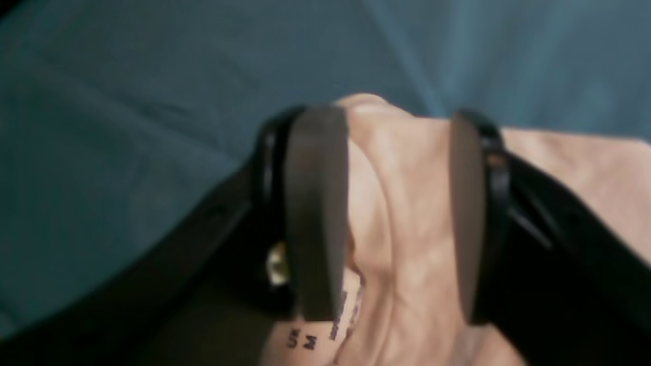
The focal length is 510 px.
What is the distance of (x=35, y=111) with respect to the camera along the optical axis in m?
0.411

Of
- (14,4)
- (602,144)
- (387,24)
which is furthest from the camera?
(14,4)

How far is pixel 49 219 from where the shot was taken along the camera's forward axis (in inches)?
14.53

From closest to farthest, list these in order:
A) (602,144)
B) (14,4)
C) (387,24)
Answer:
(602,144) → (387,24) → (14,4)

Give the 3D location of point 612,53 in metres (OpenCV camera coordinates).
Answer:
(0.136, -0.061, 0.223)

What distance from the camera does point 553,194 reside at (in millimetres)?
79

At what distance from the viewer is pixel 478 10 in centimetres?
26.4

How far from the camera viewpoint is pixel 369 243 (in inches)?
9.63

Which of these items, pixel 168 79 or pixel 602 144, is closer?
pixel 602 144

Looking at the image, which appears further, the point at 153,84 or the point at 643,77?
the point at 153,84

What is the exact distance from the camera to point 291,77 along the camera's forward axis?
1.016 ft

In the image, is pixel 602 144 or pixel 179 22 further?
pixel 179 22

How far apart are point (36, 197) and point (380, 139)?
259 millimetres

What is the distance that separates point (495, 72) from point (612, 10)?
6.3 cm

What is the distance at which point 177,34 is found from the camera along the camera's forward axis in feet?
1.203

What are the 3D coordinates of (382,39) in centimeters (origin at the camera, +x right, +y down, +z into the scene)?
(3.3, -8.2, 28.7)

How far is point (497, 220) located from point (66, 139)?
0.371m

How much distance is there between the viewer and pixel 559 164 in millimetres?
217

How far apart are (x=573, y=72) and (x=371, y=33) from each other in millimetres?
116

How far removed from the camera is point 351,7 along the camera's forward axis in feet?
0.998

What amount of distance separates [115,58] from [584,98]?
322 millimetres

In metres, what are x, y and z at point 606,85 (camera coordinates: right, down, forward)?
(0.131, -0.045, 0.220)

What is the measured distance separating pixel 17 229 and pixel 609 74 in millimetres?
384
